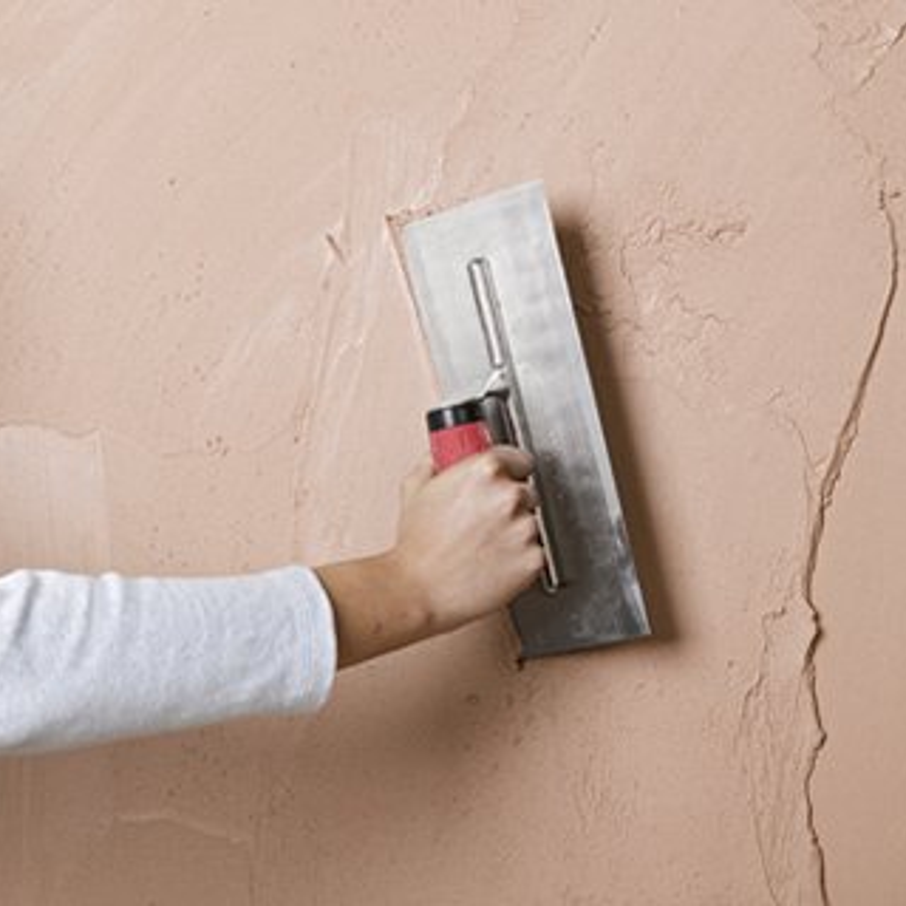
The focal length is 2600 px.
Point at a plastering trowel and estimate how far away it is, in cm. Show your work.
Location: (528, 403)
Edges: (465, 205), (601, 641)
Apparent span = √((601 − 465)² + (641 − 205)²) = 457 px
Actual span ≈ 27.1 cm
Depth = focal length × actual span / apparent span = 2600 × 27.1 / 457 = 154.2 cm
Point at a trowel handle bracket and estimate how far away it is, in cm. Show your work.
Location: (511, 406)
Edges: (474, 259), (553, 593)
Apparent span = √((553 − 474)² + (593 − 259)²) = 343 px
Actual span ≈ 20.4 cm
Depth = focal length × actual span / apparent span = 2600 × 20.4 / 343 = 154.6 cm
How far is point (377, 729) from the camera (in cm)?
163.8
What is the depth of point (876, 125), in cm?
148.1
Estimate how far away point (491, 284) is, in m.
1.555
